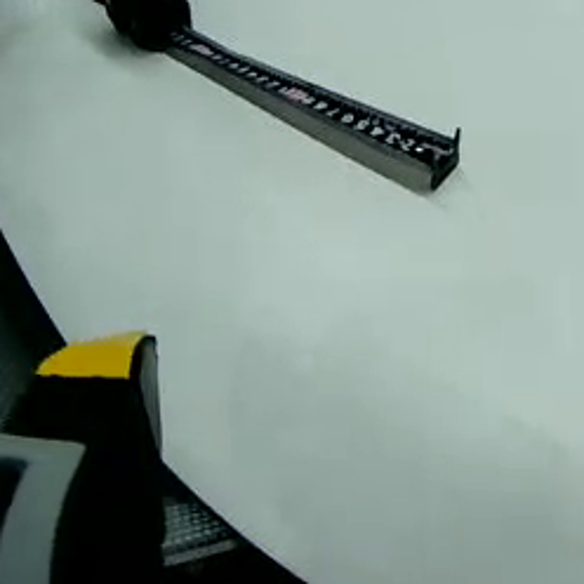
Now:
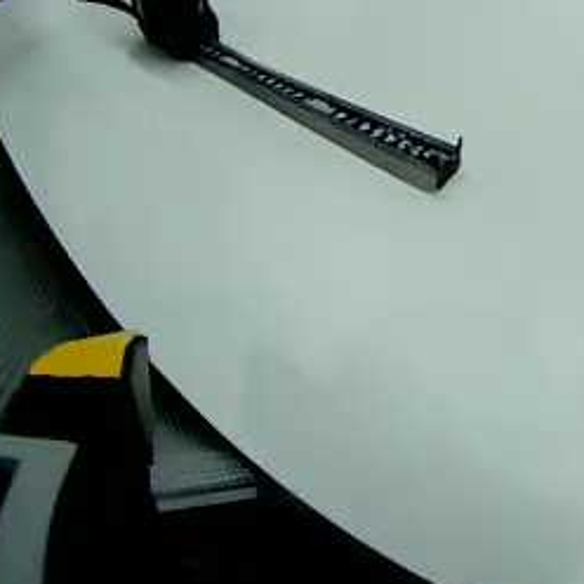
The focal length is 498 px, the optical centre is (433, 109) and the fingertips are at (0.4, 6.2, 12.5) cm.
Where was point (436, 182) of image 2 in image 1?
[430, 180]
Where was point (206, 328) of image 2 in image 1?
[185, 344]
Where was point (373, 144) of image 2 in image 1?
[358, 139]
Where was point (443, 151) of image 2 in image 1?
[439, 145]
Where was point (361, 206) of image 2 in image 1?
[344, 210]
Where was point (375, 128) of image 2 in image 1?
[360, 120]
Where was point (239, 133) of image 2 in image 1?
[214, 129]
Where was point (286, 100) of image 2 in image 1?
[261, 90]
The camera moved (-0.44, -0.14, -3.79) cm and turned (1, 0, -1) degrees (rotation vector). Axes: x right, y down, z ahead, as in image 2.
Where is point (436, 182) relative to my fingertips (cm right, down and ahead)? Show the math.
Match in image 1: (430, 180)
Lens distortion: small
Without the rotation = (430, 180) rotated by (-1, 0, 1) degrees = (429, 189)
Parallax in x = 429 − 436 = -7 px, too small to triangulate
Depth ≈ 27.9 cm
Right of the camera = (x − centre x) × depth / focal length = (436 − 433) × 27.9 / 498 = 0.2 cm
Down from the camera = (y − centre y) × depth / focal length = (182 − 109) × 27.9 / 498 = 4.1 cm
Offset = (right, down, depth) − fingertips = (0.2, 4.1, 27.9) − (0.4, 6.2, 12.5) = (-0.2, -2.1, 15.4) cm
If I closed now, would that point be between the fingertips? no
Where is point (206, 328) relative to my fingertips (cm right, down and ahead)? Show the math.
Match in image 1: (185, 344)
Lens distortion: too large to triangulate
Depth ≈ 20.6 cm
Right of the camera ≈ -11.0 cm
Down from the camera ≈ 10.6 cm
Offset = (right, down, depth) − fingertips = (-11.0, 10.6, 20.6) − (0.4, 6.2, 12.5) = (-11.4, 4.4, 8.1) cm
If I closed now, would that point be between the fingertips? no
